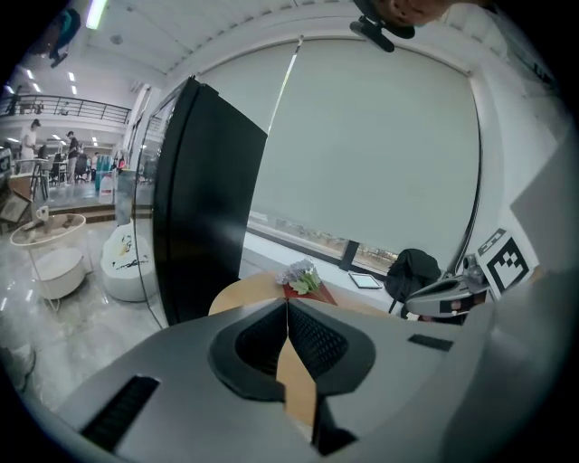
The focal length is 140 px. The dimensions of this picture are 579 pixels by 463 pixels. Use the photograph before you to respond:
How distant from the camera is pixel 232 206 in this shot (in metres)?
0.495

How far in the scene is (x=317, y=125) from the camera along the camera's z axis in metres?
0.794

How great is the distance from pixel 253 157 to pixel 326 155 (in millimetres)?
543

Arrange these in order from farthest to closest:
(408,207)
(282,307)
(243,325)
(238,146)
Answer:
(408,207) → (238,146) → (282,307) → (243,325)

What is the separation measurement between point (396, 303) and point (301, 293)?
71.0cm

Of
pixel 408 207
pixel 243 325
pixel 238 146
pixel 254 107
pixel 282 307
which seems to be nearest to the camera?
pixel 243 325

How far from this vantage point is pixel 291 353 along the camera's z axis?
0.263 metres

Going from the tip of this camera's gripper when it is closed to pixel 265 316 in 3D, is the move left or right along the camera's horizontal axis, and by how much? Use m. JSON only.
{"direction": "left", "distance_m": 0.021}

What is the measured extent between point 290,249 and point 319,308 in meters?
1.031

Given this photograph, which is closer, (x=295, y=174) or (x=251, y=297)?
(x=251, y=297)

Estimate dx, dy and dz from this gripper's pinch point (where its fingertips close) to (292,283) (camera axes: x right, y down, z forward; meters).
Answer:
(0.012, 0.113, 0.320)

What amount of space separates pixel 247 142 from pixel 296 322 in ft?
1.805

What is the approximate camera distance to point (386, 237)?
2.542 feet

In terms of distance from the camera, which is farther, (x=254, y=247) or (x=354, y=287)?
(x=254, y=247)

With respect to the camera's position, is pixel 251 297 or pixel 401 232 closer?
pixel 251 297

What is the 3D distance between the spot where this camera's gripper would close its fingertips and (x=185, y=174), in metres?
0.388

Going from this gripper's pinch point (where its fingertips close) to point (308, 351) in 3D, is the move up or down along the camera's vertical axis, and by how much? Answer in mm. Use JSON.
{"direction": "down", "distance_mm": 29}

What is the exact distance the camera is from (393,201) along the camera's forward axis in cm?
72.5

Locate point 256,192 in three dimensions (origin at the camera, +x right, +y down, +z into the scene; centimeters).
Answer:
(-23.2, -31.4, 101.8)

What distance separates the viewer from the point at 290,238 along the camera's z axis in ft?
3.908

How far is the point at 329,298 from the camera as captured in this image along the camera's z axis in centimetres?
45.1

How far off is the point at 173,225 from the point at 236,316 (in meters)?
0.369

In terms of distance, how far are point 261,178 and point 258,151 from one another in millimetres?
497

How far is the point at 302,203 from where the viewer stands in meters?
0.914

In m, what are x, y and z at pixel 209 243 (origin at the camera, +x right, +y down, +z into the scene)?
(-0.272, 0.039, 0.445)

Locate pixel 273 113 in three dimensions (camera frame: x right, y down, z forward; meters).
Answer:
(-0.102, -0.950, 0.881)

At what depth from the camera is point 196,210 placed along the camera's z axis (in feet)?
1.189
